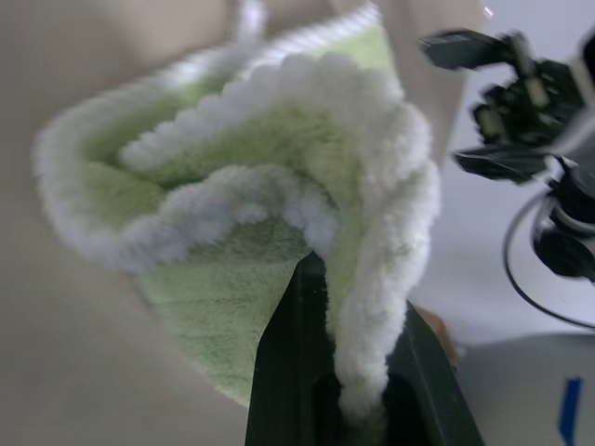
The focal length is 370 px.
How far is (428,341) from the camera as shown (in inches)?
2.44

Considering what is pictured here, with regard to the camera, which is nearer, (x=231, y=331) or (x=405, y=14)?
(x=231, y=331)

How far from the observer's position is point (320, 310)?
0.215ft

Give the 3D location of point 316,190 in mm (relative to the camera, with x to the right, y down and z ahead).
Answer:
(3, -6, 65)

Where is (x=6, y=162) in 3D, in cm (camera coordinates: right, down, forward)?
(-8.0, -1.7, 9.9)

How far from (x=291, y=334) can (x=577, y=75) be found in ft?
0.828

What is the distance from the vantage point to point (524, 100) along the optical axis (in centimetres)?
23.1

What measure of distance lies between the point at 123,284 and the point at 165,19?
0.342ft

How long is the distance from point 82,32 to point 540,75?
249mm

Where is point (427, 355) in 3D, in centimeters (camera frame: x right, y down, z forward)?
(2.1, 2.1, 6.0)

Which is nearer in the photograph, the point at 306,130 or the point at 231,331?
the point at 306,130

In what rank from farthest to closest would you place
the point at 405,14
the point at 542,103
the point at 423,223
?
1. the point at 405,14
2. the point at 542,103
3. the point at 423,223

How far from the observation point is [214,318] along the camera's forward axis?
0.106m

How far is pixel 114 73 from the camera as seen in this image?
124mm

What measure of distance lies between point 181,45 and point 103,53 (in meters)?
0.034

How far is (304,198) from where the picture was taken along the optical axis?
65mm

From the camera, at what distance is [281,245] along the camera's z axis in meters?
0.082

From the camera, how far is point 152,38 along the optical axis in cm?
13.8

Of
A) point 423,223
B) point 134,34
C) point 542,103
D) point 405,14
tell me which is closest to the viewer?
point 423,223

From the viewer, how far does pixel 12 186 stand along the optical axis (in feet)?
0.324

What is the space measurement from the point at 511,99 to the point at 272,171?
0.238 metres

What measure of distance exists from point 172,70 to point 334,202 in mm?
110

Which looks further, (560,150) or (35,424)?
(560,150)
